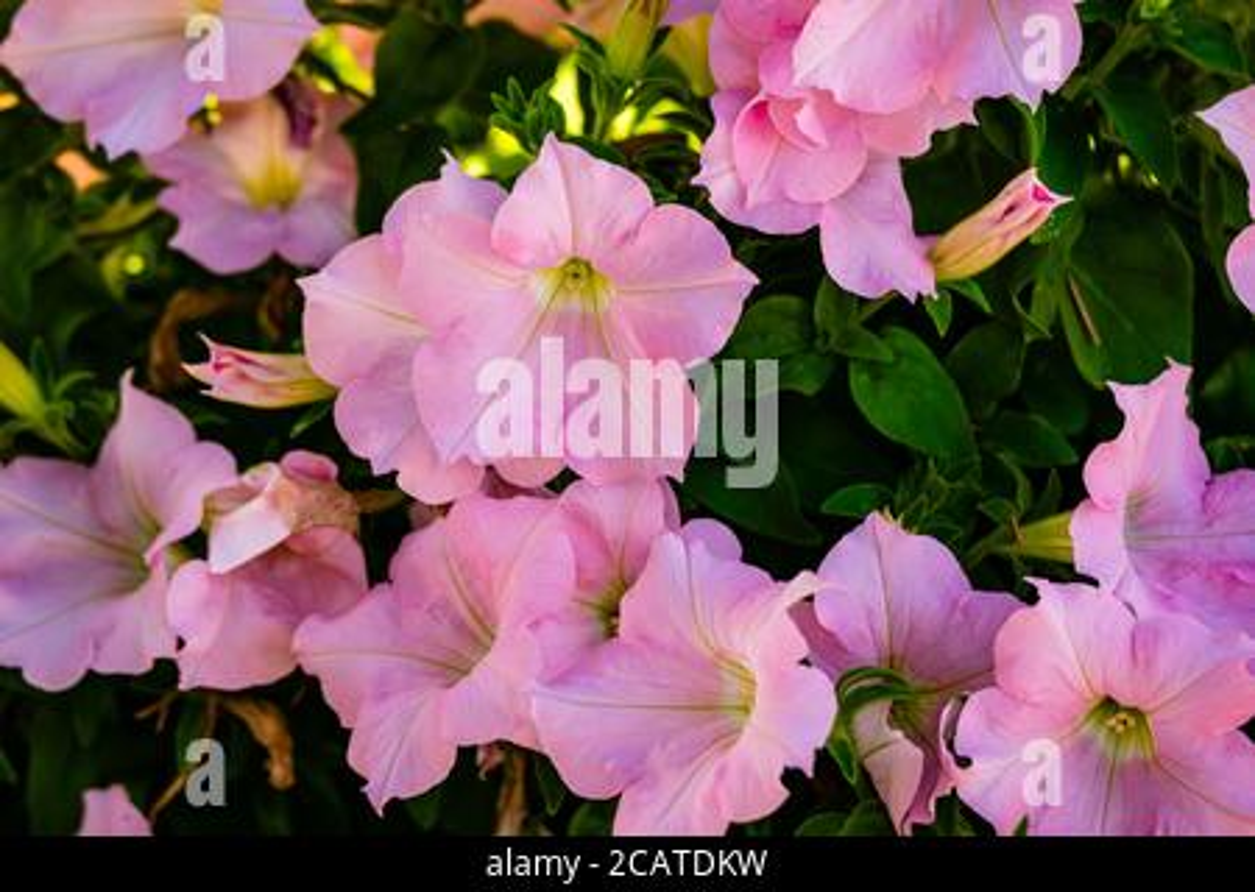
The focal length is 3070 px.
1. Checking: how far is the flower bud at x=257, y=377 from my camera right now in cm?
~64.2 cm.
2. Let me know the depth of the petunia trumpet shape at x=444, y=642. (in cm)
~64.5 cm.
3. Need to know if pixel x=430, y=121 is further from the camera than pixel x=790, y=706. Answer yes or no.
Yes.
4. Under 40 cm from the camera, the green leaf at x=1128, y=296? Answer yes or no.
No.
